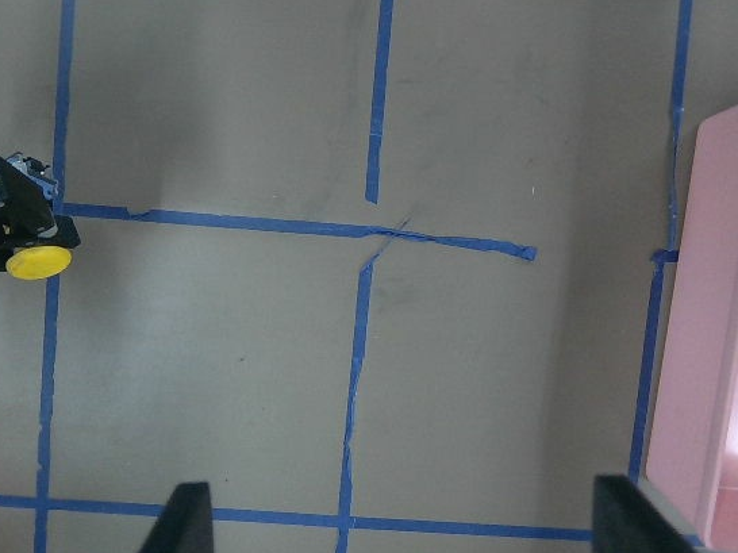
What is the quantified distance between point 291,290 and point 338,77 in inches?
6.68

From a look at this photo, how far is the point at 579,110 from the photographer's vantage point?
499 mm

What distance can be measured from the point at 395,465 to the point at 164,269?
243 millimetres

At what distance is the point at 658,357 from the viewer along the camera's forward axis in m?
0.520

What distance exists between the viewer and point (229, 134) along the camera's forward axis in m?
0.482

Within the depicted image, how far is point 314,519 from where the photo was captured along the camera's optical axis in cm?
51.1

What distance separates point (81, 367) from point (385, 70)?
33.3cm

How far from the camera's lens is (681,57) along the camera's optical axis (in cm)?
50.1

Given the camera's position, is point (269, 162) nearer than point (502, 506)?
Yes

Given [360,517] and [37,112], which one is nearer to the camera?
[37,112]

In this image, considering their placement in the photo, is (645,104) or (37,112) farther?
(645,104)

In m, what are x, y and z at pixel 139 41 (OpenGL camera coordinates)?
(-0.175, 0.180, -0.472)

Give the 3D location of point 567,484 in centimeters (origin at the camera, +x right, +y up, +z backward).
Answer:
(16.3, -17.1, -52.4)

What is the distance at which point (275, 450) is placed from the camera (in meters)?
0.505

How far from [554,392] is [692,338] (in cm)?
11.0

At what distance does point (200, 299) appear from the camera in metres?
0.491

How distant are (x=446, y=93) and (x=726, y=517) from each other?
39.5 centimetres

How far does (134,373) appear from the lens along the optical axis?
19.41 inches

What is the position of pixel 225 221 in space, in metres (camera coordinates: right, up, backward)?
(-0.113, 0.043, -0.488)

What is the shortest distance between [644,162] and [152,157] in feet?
1.274

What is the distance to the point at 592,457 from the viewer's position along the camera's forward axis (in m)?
0.524
